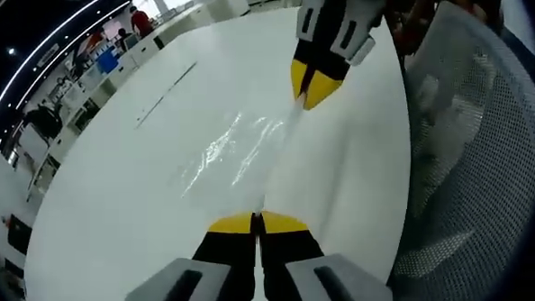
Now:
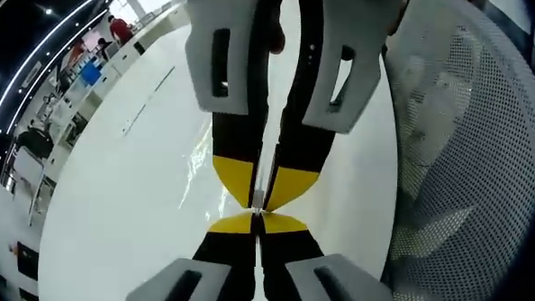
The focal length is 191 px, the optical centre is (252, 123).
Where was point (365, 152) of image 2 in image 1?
[377, 162]
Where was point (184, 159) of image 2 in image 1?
[196, 153]
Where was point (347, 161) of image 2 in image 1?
[359, 169]
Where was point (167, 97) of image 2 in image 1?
[186, 92]
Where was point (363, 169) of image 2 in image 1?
[374, 178]
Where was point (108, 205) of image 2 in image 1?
[113, 190]
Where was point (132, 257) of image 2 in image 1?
[131, 244]
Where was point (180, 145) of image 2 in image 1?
[195, 139]
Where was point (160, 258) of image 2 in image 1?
[161, 247]
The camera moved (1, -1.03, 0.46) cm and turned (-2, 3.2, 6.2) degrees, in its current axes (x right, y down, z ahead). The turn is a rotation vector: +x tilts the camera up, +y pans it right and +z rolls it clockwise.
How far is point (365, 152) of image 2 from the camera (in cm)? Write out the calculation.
Same point in image 1: (377, 162)
Lens distortion: too large to triangulate
Estimated depth ≈ 19.3 cm
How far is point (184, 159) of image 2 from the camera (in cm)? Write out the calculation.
Same point in image 1: (196, 153)
Lens distortion: small
Without the rotation = (196, 153) rotated by (2, -3.2, -6.2) degrees = (188, 153)
Disparity in y = 153 − 159 = -6 px, too small to triangulate
Estimated depth ≈ 29.6 cm
